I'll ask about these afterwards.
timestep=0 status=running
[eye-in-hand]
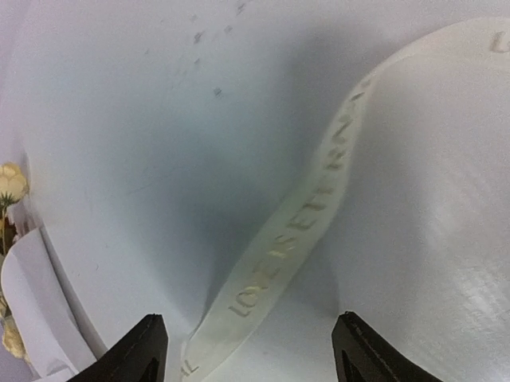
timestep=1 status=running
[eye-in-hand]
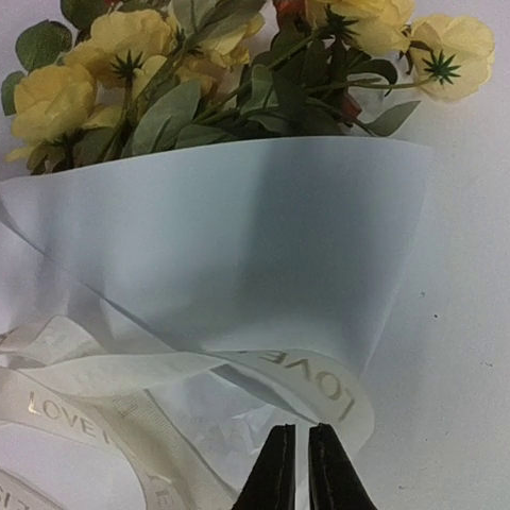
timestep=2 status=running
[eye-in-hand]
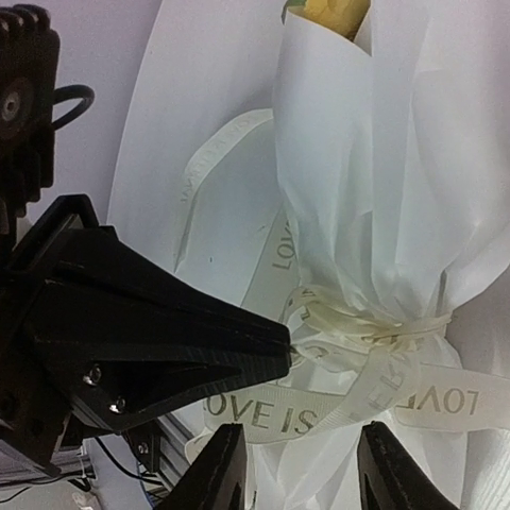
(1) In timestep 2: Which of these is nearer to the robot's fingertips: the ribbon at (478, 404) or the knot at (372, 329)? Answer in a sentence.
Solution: The hand is nearer to either the ribbon at (478, 404) or the knot at (372, 329), and that one is the knot.
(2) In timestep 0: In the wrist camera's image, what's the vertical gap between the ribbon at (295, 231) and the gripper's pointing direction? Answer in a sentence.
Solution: In tool coordinates, the vertical delta from the gripper's pointing axis to the ribbon at (295, 231) is 26 millimetres up.
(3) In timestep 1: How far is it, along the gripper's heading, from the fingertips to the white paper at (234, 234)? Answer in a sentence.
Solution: Along the gripper's pointing direction, the white paper at (234, 234) lies ahead of the fingertips by 64 millimetres.
